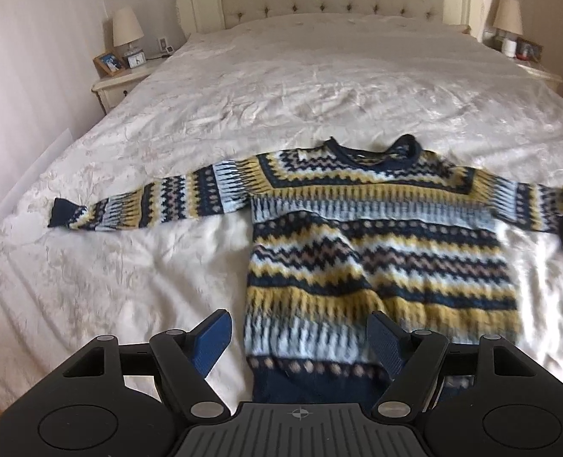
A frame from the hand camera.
Query: From this vantage point, how far off is the point at [425, 211]?
Result: 42.9 cm
Query: How far away does the point at [151, 212] sit from the point where this was shot?
Result: 49.0 cm
Query: depth check: the point at [289, 121] vs the point at [250, 190], which is farther
Result: the point at [289, 121]
Query: Between the point at [250, 190] and the point at [151, 212], what's the distance?
Result: 17.0 cm
